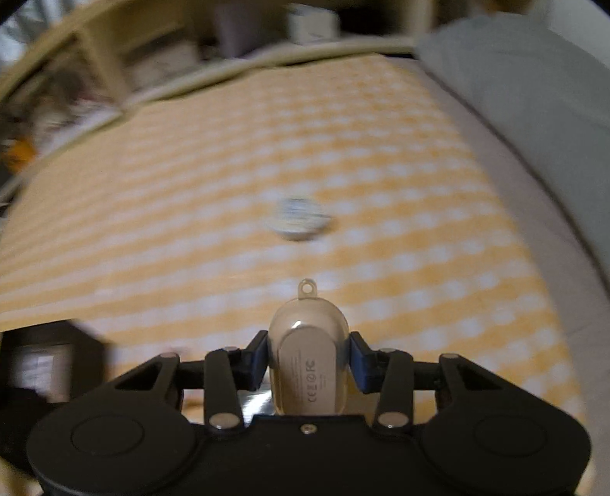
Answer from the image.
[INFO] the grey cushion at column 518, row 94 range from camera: 28.1 centimeters
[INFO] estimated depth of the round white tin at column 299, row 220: 27.6 centimeters
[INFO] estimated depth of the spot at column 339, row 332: 11.8 centimeters
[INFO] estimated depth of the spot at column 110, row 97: 45.1 centimeters
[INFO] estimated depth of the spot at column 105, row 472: 3.0 centimeters
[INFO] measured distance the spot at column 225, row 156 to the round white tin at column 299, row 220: 16.3 centimeters
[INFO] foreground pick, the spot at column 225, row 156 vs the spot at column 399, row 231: The spot at column 399, row 231
